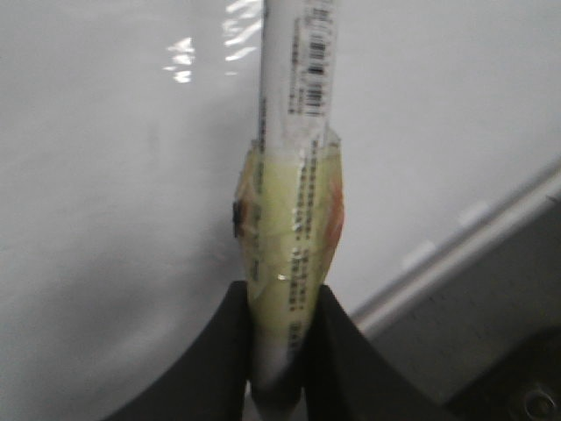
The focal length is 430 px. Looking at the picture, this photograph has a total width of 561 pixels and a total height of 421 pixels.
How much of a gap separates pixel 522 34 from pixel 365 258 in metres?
0.122

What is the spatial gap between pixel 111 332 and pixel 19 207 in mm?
62

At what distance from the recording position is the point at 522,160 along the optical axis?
8.74 inches

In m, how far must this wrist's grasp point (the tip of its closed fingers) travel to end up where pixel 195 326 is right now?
0.085

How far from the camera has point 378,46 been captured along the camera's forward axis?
0.559 feet

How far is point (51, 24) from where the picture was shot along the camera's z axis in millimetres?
131

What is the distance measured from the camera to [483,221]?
225mm

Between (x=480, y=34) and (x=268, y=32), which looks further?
(x=480, y=34)

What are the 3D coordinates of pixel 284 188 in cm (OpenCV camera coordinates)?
(0.1, -0.1, 9.3)

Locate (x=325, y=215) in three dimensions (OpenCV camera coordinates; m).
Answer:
(0.010, 0.005, 0.098)

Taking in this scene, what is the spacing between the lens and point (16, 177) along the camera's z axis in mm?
143

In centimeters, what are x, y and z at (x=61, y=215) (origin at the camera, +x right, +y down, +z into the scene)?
(-7.6, 0.8, 15.2)

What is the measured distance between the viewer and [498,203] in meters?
0.223

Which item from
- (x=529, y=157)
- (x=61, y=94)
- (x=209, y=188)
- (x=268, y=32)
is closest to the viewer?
(x=268, y=32)

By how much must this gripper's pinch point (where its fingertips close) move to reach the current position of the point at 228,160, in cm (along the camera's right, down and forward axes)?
(-2.0, -4.5, 5.0)

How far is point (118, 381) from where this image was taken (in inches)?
7.25

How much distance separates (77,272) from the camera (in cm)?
16.1

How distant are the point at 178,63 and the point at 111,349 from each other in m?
0.117

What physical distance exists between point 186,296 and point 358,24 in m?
0.128

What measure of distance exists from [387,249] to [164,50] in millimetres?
136

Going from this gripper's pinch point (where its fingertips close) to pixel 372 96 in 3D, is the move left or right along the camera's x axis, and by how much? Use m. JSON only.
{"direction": "right", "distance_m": 0.038}

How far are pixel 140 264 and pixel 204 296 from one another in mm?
32

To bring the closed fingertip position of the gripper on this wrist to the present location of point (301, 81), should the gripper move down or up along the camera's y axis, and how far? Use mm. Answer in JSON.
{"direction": "up", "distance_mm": 56}

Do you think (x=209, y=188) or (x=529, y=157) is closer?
(x=209, y=188)

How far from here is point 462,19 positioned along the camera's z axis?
0.587 ft

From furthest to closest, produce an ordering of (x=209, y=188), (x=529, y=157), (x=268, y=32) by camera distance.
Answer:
(x=529, y=157) → (x=209, y=188) → (x=268, y=32)

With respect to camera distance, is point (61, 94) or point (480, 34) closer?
point (61, 94)
